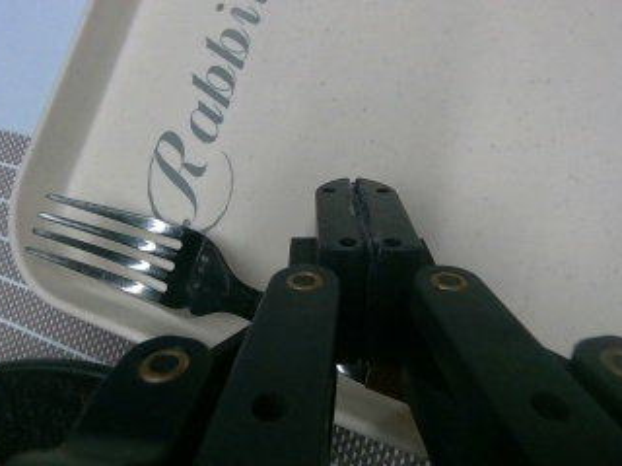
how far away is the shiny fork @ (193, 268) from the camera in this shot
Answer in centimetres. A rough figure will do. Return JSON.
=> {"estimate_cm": 12}
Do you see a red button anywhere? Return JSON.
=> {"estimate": false}
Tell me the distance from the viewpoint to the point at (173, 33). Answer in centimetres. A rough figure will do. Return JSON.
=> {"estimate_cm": 14}
